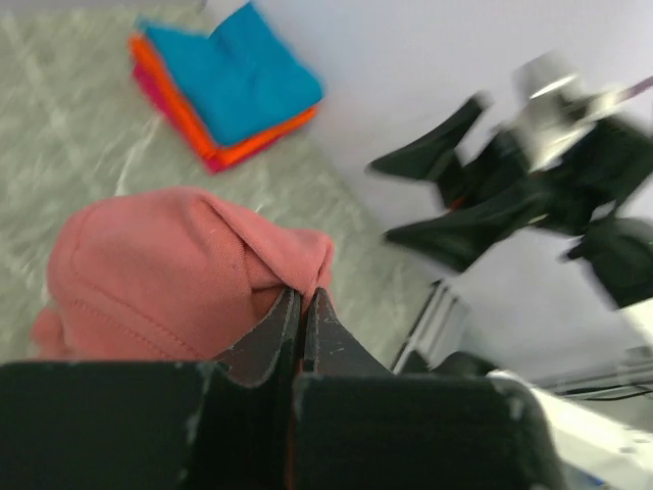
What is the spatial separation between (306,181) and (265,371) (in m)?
0.645

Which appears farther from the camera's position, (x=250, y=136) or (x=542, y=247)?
(x=542, y=247)

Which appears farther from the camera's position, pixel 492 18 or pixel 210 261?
pixel 492 18

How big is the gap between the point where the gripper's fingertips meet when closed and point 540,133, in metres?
0.265

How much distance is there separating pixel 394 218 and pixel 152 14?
548 mm

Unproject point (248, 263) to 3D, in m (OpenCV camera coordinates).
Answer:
(-0.027, 0.006, 0.144)

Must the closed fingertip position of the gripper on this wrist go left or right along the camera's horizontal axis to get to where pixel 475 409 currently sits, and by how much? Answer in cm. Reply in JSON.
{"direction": "right", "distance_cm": 1.8}

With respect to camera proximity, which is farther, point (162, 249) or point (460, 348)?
point (460, 348)

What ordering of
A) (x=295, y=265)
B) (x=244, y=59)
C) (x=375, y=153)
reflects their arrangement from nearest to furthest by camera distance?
(x=295, y=265)
(x=244, y=59)
(x=375, y=153)

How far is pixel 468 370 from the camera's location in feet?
1.671

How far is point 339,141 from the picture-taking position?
0.760m

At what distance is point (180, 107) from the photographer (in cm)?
55.3

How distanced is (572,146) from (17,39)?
0.641 meters

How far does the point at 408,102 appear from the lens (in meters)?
0.658

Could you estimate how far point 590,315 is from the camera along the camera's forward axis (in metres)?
0.687

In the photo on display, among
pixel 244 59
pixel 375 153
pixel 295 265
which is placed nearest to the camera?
pixel 295 265

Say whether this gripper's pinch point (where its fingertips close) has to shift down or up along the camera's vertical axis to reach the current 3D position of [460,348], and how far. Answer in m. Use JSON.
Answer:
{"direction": "down", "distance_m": 0.176}

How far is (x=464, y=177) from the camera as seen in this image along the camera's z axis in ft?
1.233

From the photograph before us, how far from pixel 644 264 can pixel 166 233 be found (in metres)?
0.361

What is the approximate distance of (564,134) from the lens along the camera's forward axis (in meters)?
0.301

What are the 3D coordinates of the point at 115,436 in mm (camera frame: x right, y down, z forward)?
(-16, 14, 30)

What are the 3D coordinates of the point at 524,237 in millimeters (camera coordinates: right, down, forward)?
(342, -18, 680)

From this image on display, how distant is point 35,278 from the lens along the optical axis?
1.298ft

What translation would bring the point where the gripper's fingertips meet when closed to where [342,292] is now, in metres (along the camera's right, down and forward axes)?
(0.033, 0.054, 0.489)

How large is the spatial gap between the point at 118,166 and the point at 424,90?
0.465 m

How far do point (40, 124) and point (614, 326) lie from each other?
0.902 meters

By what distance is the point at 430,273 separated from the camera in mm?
808
